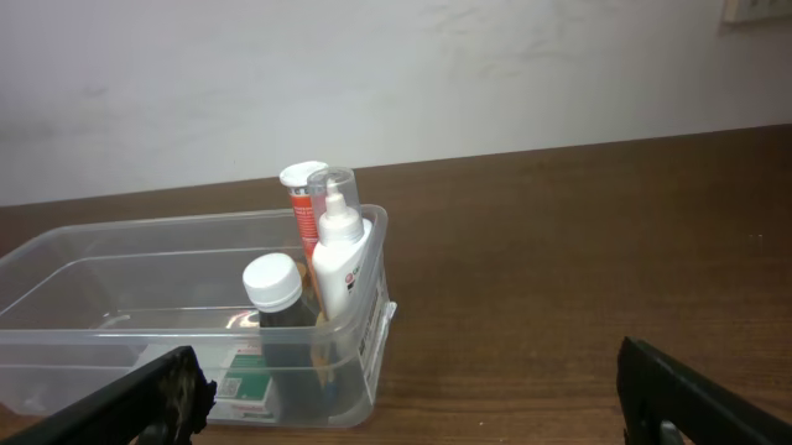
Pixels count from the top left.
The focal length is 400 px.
The distance separating the container at [121, 291] from the fingertips is 15 inches.
Measured left/right from the fingertips, the white cap at [270, 276] sits 3 inches to the left.
The white bottle at [344, 229] sits 6 inches from the gripper's fingertips.
To be level with the white cap at [270, 276], the gripper must still advance 5 inches.
